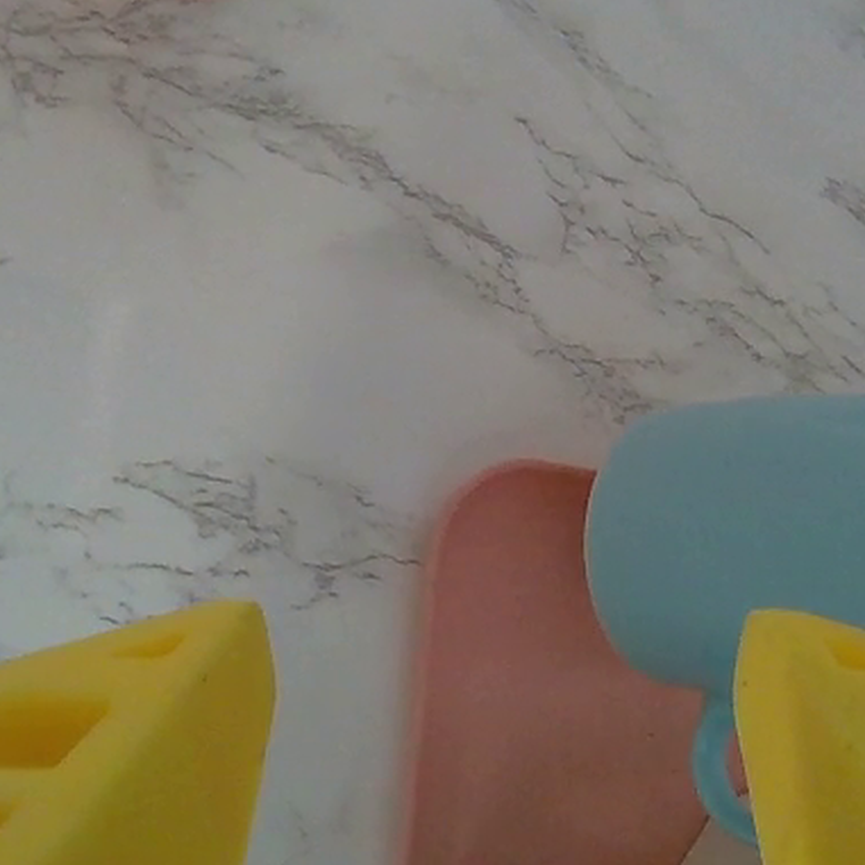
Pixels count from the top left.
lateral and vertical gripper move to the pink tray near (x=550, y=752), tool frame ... right: 1 cm, down: 17 cm
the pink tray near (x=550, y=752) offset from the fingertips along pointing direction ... 11 cm
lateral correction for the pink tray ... right
